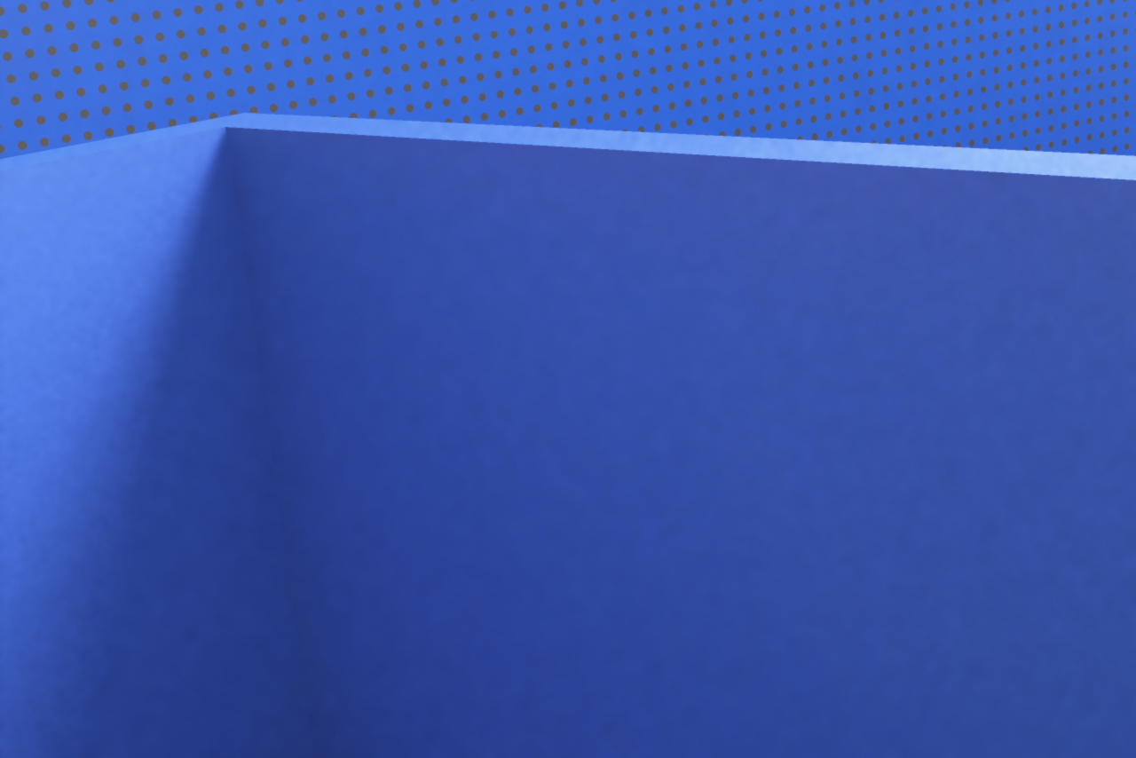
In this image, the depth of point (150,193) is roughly 28 cm.
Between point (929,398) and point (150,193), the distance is 13 cm.
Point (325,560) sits 29 cm from the camera.
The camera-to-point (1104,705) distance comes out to 20 cm.
